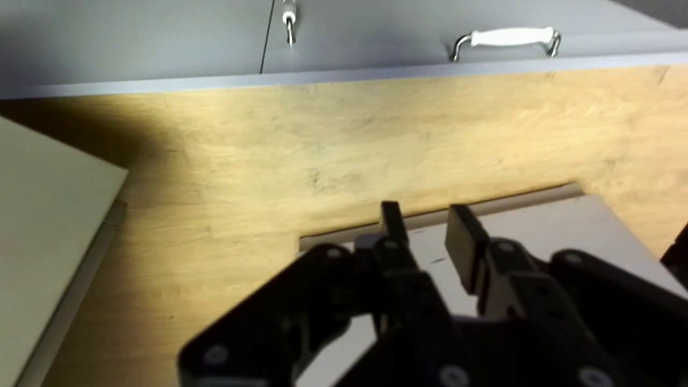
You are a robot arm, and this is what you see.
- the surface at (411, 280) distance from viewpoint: 4.0 inches
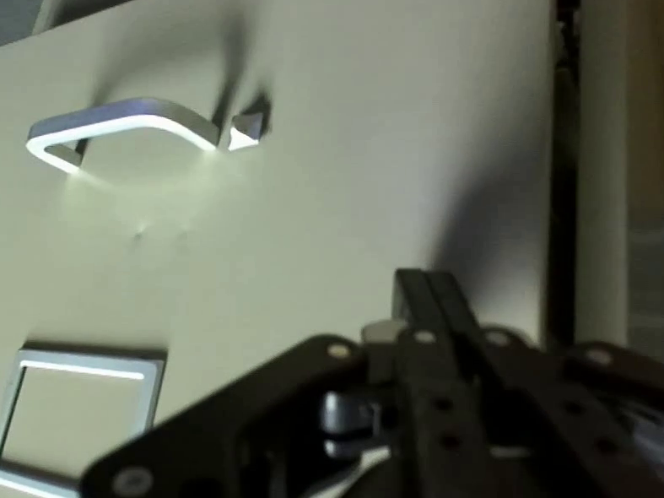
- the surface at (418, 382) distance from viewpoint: 4.1 inches
